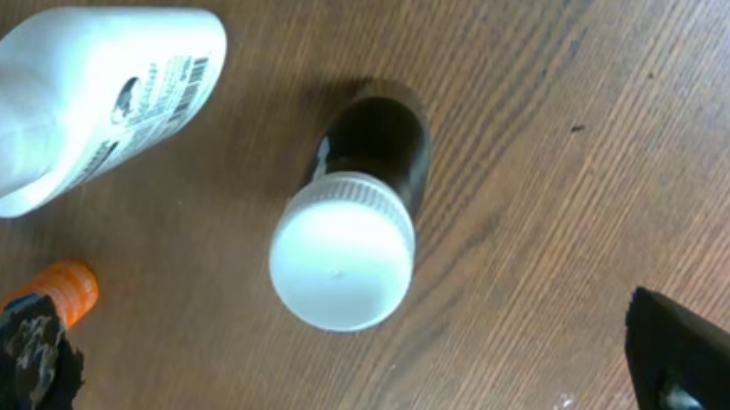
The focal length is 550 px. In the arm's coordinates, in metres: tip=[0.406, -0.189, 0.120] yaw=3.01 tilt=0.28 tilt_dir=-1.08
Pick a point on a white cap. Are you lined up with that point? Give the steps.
White cap: at (354, 229)
Where the gripper would land: (336, 284)
Error right in the image ≈ 0.004 m
Error up in the image ≈ 0.012 m
Image right, in the arm's axes = (cos(yaw), sin(yaw)) = (cos(3.01), sin(3.01)) = (-0.991, 0.131)
Image up, in the arm's axes = (-sin(yaw), cos(yaw)) = (-0.131, -0.991)
Move = error right * image right + error up * image up = 0.004 * (-0.991, 0.131) + 0.012 * (-0.131, -0.991) = (-0.006, -0.011) m
New position = tip + move = (0.406, -0.189) + (-0.006, -0.011) = (0.400, -0.200) m
Distance to move = sqrt((-0.006)^2 + (-0.011)^2) = 0.013 m
Lined up (within 0.02 m)? 0.013 < 0.02, so yes
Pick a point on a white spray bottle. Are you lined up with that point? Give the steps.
White spray bottle: at (26, 126)
Where the gripper would land: (336, 284)
Error right in the image ≈ -0.069 m
Error up in the image ≈ 0.029 m
Image right, in the arm's axes = (cos(yaw), sin(yaw)) = (cos(3.01), sin(3.01)) = (-0.991, 0.131)
Image up, in the arm's axes = (-sin(yaw), cos(yaw)) = (-0.131, -0.991)
Move = error right * image right + error up * image up = -0.069 * (-0.991, 0.131) + 0.029 * (-0.131, -0.991) = (0.065, -0.038) m
New position = tip + move = (0.406, -0.189) + (0.065, -0.038) = (0.471, -0.227) m
Distance to move = sqrt(0.065^2 + (-0.038)^2) = 0.075 m
Lined up (within 0.02 m)? 0.075 >= 0.02, so no
